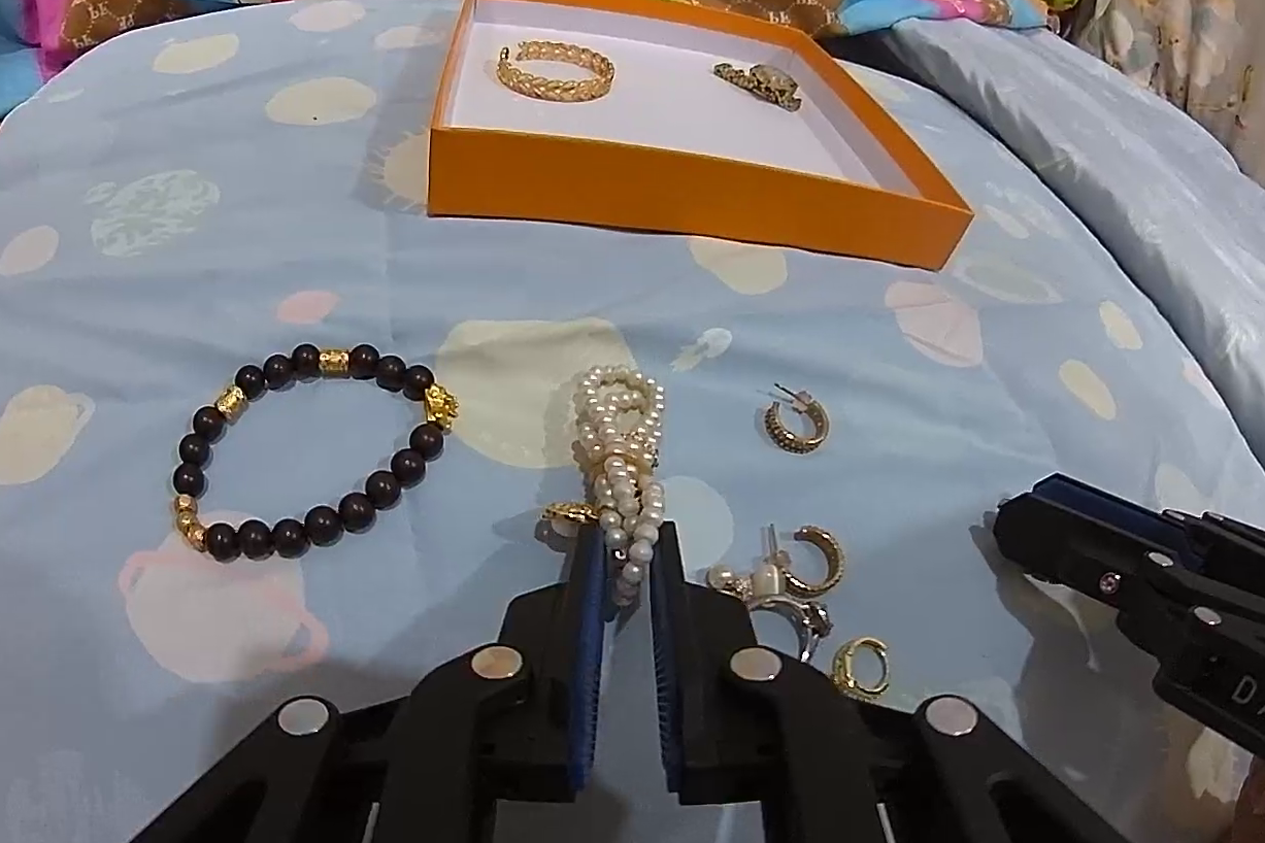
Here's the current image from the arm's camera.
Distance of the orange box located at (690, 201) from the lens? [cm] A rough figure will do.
~20 cm
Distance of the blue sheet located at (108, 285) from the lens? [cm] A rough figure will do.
~15 cm
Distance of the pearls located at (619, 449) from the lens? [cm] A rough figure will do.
~14 cm
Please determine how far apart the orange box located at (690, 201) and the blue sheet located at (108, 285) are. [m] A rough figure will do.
~0.19 m
